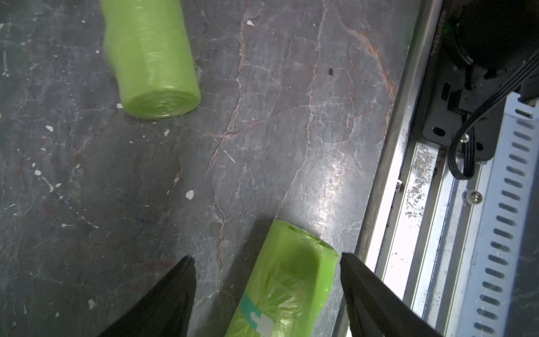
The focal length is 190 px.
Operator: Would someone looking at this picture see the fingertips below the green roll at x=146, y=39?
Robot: Yes.
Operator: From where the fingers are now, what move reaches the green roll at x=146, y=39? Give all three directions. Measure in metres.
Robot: 0.080 m left, 0.099 m up, 0.082 m forward.
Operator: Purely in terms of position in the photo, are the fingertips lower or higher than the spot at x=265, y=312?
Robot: Higher.
